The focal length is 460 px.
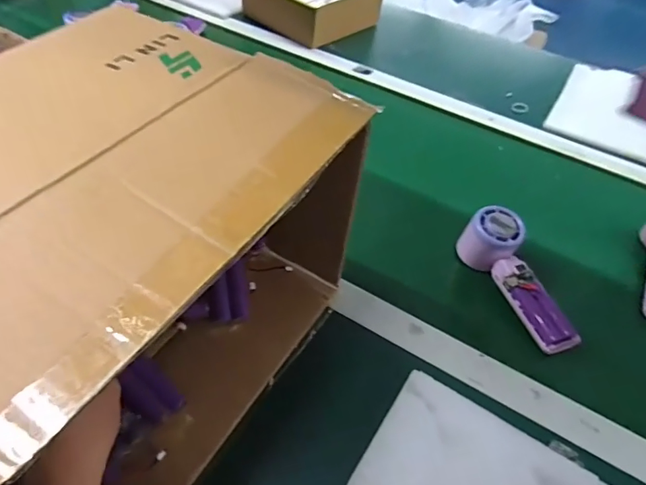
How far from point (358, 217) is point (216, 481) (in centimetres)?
39.1

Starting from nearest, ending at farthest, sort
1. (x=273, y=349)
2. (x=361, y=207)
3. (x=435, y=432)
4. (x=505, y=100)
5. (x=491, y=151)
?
1. (x=435, y=432)
2. (x=273, y=349)
3. (x=361, y=207)
4. (x=491, y=151)
5. (x=505, y=100)

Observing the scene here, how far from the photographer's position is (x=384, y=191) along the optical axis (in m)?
0.635

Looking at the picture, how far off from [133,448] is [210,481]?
0.214 feet

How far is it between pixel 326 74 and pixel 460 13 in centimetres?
144.6

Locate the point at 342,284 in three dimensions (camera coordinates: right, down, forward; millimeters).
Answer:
(20, 48, 503)

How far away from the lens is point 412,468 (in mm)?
364

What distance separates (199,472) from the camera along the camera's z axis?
343 mm

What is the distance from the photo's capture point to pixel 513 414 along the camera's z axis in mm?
421

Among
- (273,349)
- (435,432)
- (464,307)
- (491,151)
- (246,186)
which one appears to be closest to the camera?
(246,186)

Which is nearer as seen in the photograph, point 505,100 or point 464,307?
point 464,307

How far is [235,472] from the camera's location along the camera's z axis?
350mm

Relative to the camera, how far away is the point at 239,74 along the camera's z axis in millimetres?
343

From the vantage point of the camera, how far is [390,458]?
14.44 inches

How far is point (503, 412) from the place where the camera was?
417mm

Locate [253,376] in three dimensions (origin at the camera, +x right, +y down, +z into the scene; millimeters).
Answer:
(-65, 126, 412)

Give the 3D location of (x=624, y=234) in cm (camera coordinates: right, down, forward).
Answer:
(38.2, -0.5, 62.5)

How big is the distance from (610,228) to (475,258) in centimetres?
22.7

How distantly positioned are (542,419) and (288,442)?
9.30 inches

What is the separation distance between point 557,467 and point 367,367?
174 mm

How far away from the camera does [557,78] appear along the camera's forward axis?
0.850 meters

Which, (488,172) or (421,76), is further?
(421,76)

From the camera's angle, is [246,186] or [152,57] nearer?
[246,186]
